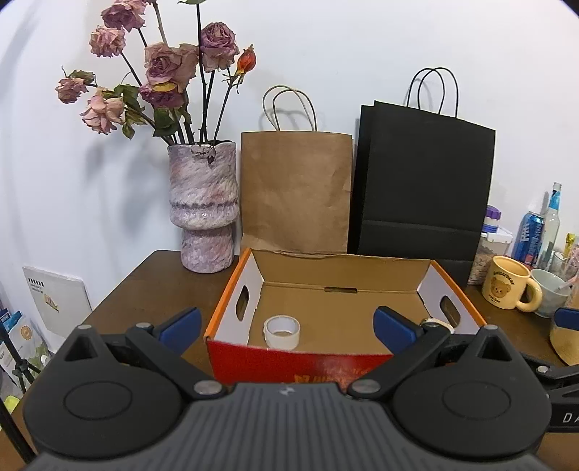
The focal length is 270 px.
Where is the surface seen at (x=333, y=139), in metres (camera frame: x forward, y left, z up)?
(0.454, -0.081, 0.183)

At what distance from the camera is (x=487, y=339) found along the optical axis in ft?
0.247

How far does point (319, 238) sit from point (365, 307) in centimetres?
15.2

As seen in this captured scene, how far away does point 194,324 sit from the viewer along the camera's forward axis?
0.424ft

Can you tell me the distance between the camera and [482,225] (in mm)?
426

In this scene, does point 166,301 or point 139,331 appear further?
point 166,301

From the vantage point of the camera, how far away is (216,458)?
0.036m

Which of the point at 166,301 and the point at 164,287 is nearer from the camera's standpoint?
the point at 166,301

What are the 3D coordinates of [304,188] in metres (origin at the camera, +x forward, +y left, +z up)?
(0.479, -0.030, 0.095)

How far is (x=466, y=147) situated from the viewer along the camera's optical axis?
383mm

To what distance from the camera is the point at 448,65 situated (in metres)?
0.415

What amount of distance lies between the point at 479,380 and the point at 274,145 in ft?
1.563

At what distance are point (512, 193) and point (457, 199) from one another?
0.292m

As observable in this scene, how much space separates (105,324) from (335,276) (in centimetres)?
39.4

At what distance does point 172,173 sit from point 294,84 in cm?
28.9

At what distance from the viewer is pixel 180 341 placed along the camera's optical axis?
114 millimetres

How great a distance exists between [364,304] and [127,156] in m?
0.608

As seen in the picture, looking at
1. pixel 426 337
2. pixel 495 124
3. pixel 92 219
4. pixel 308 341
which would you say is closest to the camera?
pixel 426 337

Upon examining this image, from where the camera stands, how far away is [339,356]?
0.776ft

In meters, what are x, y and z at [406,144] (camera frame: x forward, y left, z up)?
(0.397, -0.197, 0.162)

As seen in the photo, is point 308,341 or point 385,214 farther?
point 385,214

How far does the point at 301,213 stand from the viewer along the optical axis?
490mm

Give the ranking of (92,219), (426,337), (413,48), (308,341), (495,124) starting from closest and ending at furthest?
(426,337), (308,341), (413,48), (495,124), (92,219)
